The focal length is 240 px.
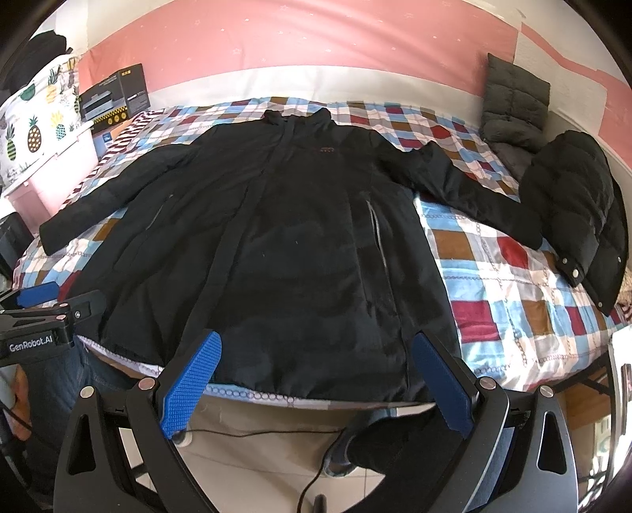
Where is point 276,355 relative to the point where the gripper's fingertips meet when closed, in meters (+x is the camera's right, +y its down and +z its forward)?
(-0.035, 0.043, 0.075)

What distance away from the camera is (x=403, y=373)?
0.197 meters

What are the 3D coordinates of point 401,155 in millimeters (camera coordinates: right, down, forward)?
(175, -221, 431)

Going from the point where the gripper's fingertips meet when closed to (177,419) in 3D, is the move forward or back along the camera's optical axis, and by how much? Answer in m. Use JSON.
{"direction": "back", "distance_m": 0.069}

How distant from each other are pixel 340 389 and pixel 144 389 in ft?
0.563

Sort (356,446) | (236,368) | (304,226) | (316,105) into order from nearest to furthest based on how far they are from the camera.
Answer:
(236,368), (304,226), (356,446), (316,105)

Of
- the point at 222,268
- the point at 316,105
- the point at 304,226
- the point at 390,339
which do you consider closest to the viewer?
the point at 390,339

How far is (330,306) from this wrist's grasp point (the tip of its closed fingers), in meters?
0.108

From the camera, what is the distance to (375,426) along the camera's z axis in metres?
0.378

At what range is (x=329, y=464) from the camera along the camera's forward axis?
1.412 ft

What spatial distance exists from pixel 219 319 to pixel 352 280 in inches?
5.74

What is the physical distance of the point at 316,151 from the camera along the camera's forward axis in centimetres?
48.9

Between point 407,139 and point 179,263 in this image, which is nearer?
point 179,263

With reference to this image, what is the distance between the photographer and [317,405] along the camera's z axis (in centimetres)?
22.0

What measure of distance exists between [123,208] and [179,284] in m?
0.321

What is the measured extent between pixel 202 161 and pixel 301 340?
0.428 meters

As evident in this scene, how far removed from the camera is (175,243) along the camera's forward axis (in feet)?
0.966

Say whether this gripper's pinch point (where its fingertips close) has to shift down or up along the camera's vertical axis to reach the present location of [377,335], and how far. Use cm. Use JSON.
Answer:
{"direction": "down", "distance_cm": 3.0}

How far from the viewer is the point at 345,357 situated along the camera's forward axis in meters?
0.206

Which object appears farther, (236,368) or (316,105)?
(316,105)

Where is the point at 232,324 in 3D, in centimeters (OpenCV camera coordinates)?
(-7.5, 5.5, 21.0)

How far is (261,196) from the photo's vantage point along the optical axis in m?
0.353

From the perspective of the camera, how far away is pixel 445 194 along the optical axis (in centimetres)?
41.6

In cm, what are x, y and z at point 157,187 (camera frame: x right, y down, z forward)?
(-29.8, -14.9, 37.7)

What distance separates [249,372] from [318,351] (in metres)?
0.064

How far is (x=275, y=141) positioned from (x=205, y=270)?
386 millimetres

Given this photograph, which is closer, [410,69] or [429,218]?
[429,218]
